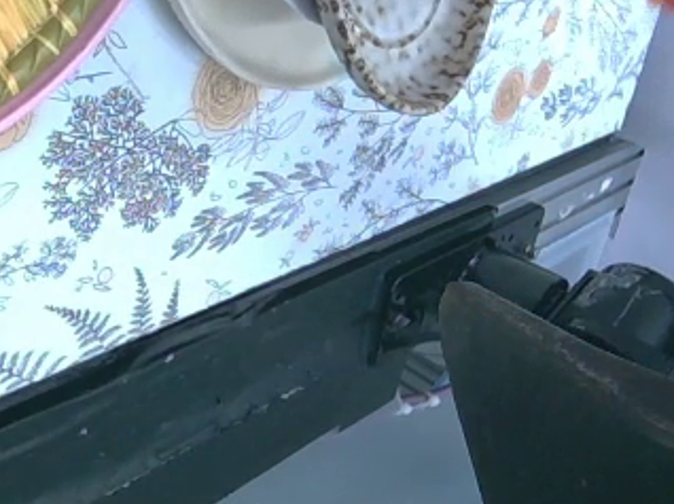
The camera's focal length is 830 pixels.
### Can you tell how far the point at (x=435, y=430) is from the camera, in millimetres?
The camera is 699 millimetres from the point at (x=435, y=430).

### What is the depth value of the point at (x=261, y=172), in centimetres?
The depth is 37.3 centimetres.

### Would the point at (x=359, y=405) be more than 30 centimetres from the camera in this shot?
Yes

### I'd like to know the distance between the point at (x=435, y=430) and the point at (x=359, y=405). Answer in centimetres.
Around 15.8 centimetres.

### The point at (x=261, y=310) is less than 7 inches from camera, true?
No

